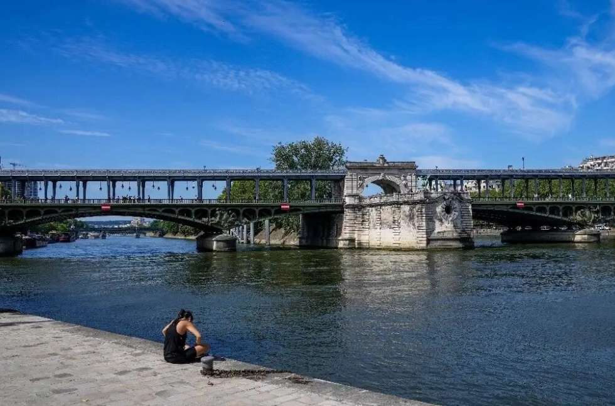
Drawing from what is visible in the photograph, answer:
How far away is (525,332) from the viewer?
20172mm

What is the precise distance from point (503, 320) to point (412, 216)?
44.9 metres

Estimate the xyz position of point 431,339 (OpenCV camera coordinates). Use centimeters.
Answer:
(411, 454, 1914)

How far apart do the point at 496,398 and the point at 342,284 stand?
22.5 metres

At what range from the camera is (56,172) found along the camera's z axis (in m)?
79.7

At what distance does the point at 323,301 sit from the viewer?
1115 inches

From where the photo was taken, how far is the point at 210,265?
5409 centimetres

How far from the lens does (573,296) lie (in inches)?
1131

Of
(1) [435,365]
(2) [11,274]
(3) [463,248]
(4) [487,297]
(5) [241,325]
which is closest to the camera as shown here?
(1) [435,365]

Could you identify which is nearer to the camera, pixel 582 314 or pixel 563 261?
pixel 582 314

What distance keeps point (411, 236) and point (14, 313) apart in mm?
50733

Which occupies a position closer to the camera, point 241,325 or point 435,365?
point 435,365

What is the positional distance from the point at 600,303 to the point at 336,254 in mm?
41644

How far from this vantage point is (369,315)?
24.0 metres

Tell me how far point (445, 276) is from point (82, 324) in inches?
945

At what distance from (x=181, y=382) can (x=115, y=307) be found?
17712 mm

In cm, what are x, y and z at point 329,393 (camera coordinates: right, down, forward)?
(39, 347, 1052)

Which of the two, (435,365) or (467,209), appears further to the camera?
(467,209)

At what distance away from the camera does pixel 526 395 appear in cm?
1338

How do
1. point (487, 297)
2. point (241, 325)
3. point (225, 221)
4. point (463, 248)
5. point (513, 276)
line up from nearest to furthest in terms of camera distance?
point (241, 325), point (487, 297), point (513, 276), point (463, 248), point (225, 221)

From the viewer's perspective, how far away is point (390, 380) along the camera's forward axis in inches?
571

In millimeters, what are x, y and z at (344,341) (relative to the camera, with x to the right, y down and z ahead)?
(1230, 4570, 19000)

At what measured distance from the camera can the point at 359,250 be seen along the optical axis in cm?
7325
